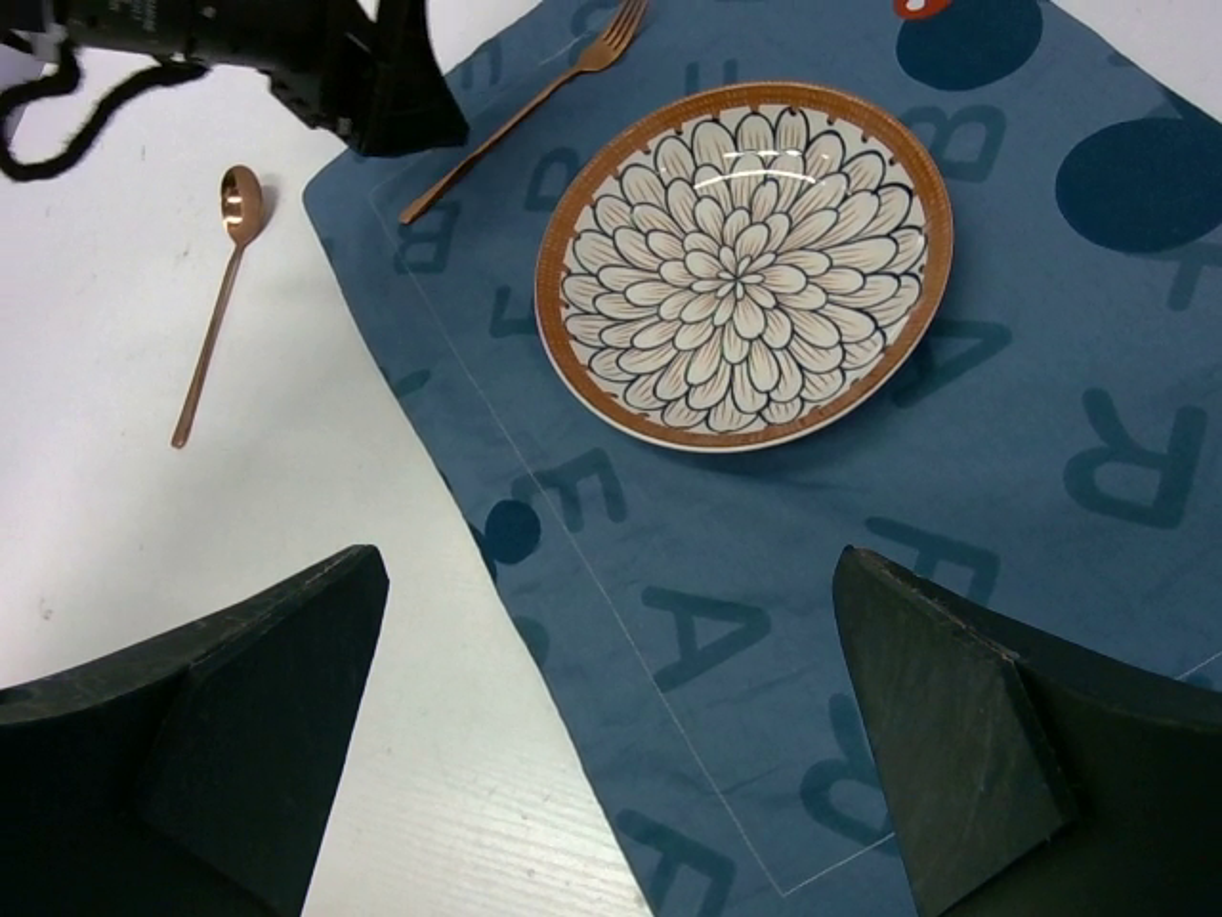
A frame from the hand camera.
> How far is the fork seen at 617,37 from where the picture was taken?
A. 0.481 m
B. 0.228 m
A. 0.481 m
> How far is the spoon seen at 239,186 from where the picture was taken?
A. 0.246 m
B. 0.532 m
B. 0.532 m
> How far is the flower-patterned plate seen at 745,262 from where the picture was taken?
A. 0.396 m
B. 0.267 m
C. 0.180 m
A. 0.396 m
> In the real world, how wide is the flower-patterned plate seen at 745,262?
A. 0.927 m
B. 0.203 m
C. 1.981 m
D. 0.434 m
B. 0.203 m
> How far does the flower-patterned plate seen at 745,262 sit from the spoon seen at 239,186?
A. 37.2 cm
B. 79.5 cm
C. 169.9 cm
A. 37.2 cm
